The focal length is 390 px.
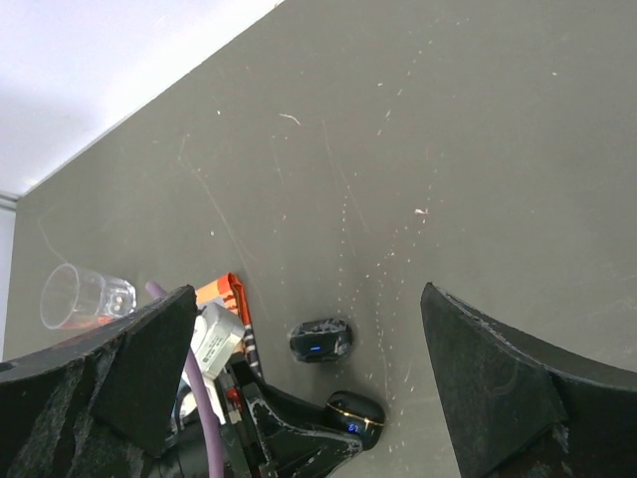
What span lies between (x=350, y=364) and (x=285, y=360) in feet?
0.249

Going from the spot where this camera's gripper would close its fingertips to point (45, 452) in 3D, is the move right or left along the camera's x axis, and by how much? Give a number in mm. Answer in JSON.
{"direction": "left", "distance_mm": 43}

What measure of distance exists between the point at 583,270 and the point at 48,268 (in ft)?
2.622

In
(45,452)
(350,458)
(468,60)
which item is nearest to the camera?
(45,452)

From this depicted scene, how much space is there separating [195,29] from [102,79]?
0.185 meters

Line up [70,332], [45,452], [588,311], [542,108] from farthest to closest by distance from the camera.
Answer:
1. [70,332]
2. [542,108]
3. [588,311]
4. [45,452]

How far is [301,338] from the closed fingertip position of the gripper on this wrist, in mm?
243

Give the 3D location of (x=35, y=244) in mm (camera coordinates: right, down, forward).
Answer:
(-544, 4, 741)

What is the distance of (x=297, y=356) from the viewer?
0.383m

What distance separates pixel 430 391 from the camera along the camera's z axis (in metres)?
0.335

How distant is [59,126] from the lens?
71.5 cm

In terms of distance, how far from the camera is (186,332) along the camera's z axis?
138mm

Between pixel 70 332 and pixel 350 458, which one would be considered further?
pixel 70 332

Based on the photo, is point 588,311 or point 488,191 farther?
point 488,191

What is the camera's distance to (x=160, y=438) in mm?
115

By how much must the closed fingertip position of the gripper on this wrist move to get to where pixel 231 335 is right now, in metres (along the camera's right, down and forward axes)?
(-0.056, 0.043, 0.117)

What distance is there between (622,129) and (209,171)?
463 millimetres

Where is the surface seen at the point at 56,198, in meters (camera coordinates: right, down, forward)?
(-0.508, -0.084, 0.748)

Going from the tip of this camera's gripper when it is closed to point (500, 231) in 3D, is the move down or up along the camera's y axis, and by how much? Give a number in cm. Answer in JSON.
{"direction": "up", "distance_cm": 3.0}

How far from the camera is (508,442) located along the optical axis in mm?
84

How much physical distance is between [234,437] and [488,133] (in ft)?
1.106

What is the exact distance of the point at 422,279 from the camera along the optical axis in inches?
14.29

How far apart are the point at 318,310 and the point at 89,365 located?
0.336 meters

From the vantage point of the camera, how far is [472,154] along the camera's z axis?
370 mm

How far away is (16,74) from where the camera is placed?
60.9 centimetres

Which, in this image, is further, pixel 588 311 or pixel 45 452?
pixel 588 311

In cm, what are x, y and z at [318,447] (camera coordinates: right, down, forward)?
(0.0, 16.0, 30.2)
